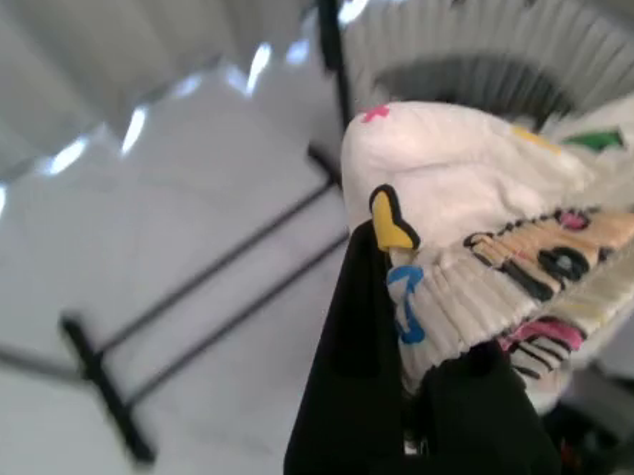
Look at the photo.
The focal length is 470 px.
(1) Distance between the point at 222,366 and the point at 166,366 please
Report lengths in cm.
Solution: 12.8 centimetres
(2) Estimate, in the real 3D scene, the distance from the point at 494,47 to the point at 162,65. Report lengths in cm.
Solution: ~89.5 centimetres
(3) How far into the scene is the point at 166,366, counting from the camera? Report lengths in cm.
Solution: 106.3 centimetres.
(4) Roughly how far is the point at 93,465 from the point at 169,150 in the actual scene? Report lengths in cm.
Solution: Best guess: 79.8 centimetres.
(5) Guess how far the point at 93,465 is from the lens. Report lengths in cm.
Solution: It's about 98.9 centimetres away.
